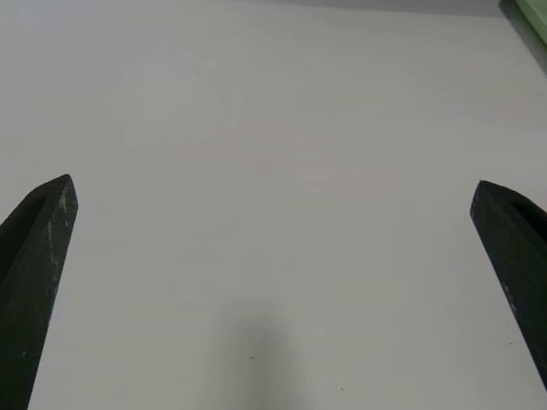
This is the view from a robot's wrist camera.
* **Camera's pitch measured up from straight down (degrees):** 46
